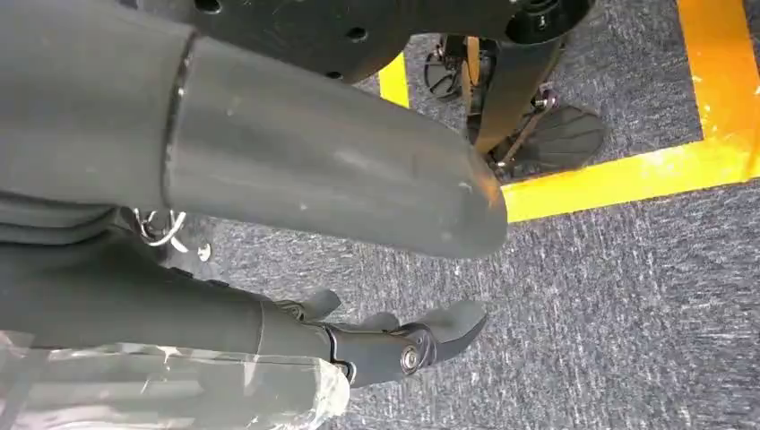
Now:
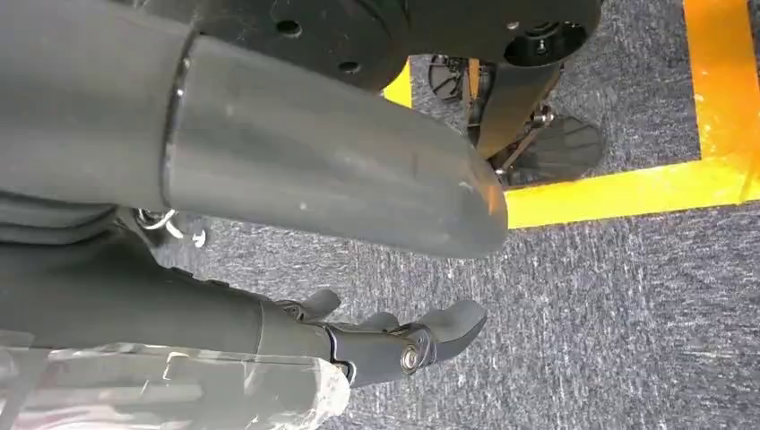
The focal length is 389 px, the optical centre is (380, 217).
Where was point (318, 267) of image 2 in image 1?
[323, 273]
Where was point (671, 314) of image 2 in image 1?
[685, 297]
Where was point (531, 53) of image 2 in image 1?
[531, 29]
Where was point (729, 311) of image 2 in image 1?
[743, 290]
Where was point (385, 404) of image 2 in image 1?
[398, 408]
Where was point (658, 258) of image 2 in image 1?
[667, 241]
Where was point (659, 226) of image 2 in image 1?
[666, 209]
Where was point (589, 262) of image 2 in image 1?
[597, 250]
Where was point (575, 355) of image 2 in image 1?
[589, 345]
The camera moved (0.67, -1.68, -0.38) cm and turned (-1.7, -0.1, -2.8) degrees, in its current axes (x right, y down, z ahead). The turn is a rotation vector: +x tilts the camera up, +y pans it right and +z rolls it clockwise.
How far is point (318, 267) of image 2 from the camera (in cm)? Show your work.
In image 1: (323, 273)
Lens distortion: small
Without the rotation = (323, 273) rotated by (1.7, 0.1, 2.8) degrees = (322, 258)
Disparity in y = 258 − 267 = -9 px, too small to triangulate
Estimated depth ≈ 73.2 cm
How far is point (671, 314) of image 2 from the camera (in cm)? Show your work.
In image 1: (685, 297)
Lens distortion: small
Without the rotation = (685, 297) rotated by (1.7, 0.1, 2.8) degrees = (680, 300)
Disparity in y = 300 − 314 = -14 px
Pixels from centre = 300 − 217 = 83 px
Depth = (focal length × move down − pixels from centre × move ahead) / disparity = (389 × (-1.68) − 83 × (-0.38)) / (-14) = (-653.52 − (-31.54)) / (-14) = -621.98 / (-14) = 44.4 cm
